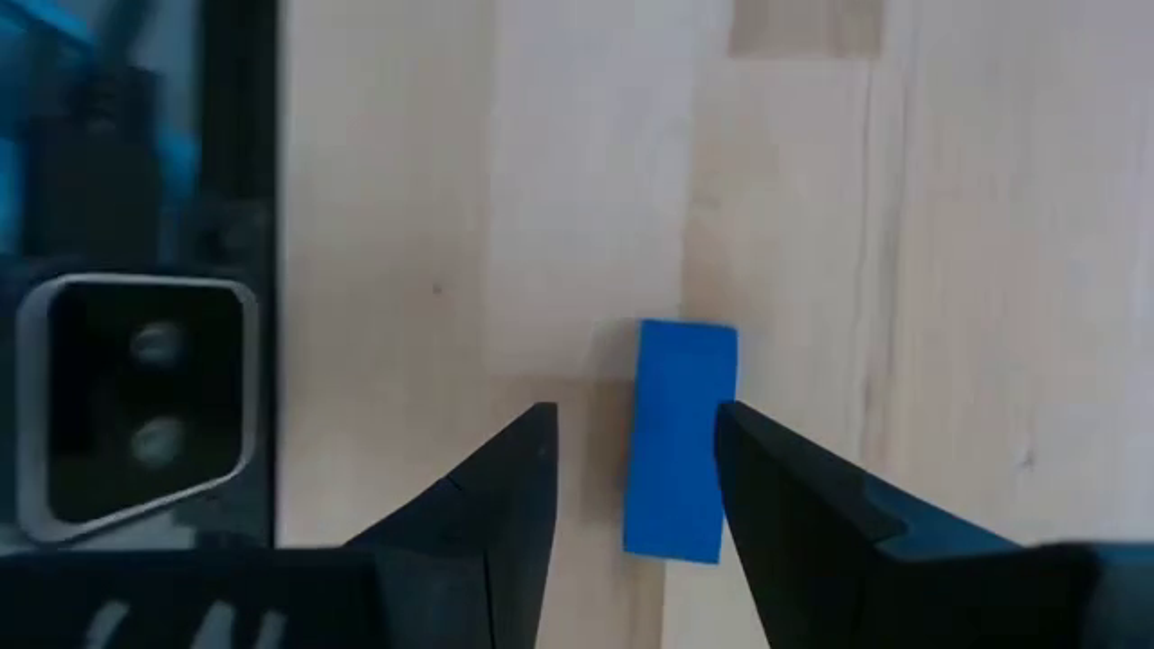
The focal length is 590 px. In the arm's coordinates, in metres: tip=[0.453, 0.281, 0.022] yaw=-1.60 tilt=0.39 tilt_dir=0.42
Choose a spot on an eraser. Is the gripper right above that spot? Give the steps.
Eraser: pixel (680, 438)
Going straight down, the gripper lands at: (650, 410)
Offset right in the picture: about 0.007 m
Offset up in the picture: about -0.006 m
Picture right, in the arm's axes = (cos(yaw), sin(yaw)) = (cos(-1.60), sin(-1.60)) = (-0.029, -1.000)
Picture up, in the arm's axes = (-sin(yaw), cos(yaw)) = (1.000, -0.029)
Move = offset right * picture right + offset up * picture up = 0.007 * (-0.029, -1.000) + (-0.006) * (1.000, -0.029) = (-0.006, -0.007) m
Goal = tip + move = (0.453, 0.281) + (-0.006, -0.007) = (0.447, 0.274) m
Distance to move = sqrt((-0.006)^2 + (-0.007)^2) = 0.009 m
Lined up (within 0.02 m)? 0.009 < 0.02, so yes
